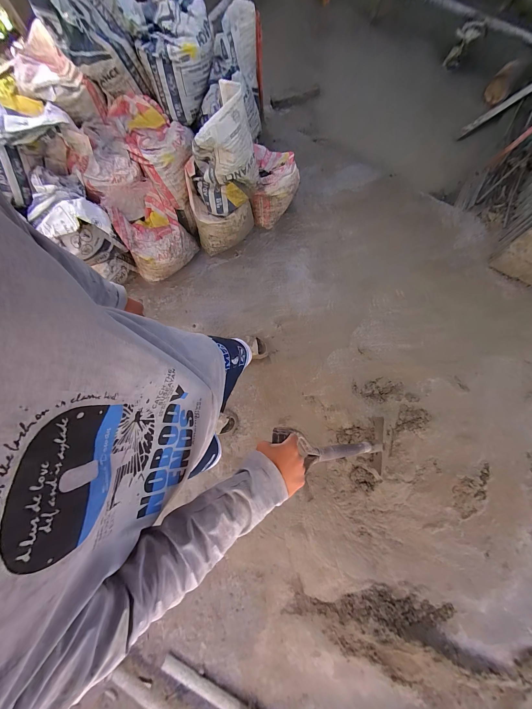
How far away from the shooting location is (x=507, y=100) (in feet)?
5.43

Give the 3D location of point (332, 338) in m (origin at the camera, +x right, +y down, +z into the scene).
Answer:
(0.375, -0.091, 1.432)

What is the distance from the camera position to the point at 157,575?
32.9 centimetres

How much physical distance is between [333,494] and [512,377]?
1.12 meters

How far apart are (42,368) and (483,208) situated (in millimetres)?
2201

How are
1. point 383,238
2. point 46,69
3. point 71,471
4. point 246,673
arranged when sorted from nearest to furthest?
point 71,471 → point 46,69 → point 246,673 → point 383,238

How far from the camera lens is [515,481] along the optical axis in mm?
1202

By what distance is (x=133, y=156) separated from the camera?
114.3cm

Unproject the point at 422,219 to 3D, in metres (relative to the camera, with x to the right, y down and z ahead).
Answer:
(0.974, -0.838, 1.571)

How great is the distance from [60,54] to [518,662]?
10.390 ft

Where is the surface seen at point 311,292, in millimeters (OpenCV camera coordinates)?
(263, -359, 1465)

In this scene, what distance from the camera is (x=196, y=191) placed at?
1285mm

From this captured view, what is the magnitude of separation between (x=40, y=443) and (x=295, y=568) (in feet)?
4.83

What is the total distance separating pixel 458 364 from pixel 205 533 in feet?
4.87

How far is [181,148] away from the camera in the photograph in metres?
1.14

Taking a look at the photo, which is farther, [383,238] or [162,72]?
[383,238]

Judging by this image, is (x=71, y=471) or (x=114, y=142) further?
(x=114, y=142)

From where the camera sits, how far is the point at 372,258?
1547mm

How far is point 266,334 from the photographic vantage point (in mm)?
1438

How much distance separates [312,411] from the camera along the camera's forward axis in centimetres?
135.0

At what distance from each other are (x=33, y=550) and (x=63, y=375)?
4.73 inches

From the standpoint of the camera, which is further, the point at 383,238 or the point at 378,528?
the point at 383,238

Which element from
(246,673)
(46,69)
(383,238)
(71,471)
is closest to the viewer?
(71,471)
